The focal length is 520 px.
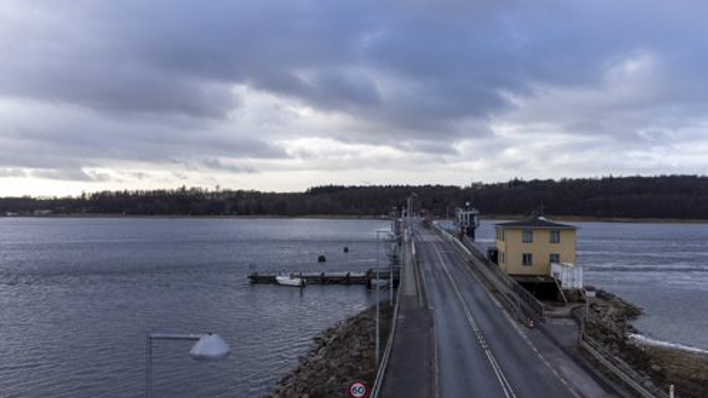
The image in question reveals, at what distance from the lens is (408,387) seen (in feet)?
72.9

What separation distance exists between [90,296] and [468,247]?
159 ft

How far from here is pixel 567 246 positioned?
151ft

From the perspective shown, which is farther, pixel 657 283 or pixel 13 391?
pixel 657 283

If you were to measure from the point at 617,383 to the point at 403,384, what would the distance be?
9500mm

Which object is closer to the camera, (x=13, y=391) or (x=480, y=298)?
(x=13, y=391)

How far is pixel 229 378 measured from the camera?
3461 cm

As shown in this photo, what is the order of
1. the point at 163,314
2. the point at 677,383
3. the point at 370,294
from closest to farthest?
the point at 677,383, the point at 163,314, the point at 370,294

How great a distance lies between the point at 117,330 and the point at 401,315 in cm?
2673

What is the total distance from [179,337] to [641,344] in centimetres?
3644

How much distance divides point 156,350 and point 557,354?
29.4m

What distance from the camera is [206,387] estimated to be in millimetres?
33011

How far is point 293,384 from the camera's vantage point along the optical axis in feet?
102

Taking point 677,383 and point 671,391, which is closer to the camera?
point 671,391

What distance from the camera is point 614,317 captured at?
43.6 m

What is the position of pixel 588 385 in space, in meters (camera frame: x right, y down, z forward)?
(10.31, 8.22, 21.98)

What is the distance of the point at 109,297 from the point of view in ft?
208

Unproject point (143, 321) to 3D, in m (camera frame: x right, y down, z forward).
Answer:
(-19.90, 11.72, 50.05)

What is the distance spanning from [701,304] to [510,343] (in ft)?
125

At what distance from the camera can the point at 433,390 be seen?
21.8m

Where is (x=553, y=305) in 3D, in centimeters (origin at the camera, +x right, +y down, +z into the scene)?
(1551, 837, 3923)

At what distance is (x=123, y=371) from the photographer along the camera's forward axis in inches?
1411

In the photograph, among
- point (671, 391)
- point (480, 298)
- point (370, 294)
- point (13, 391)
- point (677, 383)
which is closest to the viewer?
point (671, 391)
